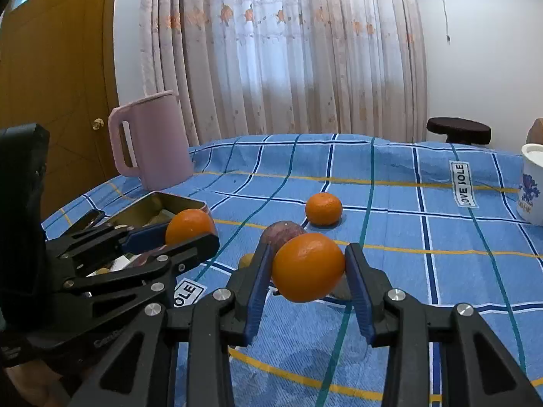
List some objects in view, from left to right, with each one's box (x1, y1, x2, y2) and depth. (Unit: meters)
- pink plastic pitcher: [108, 91, 194, 190], 0.439 m
- black round stool: [426, 117, 491, 145], 1.596 m

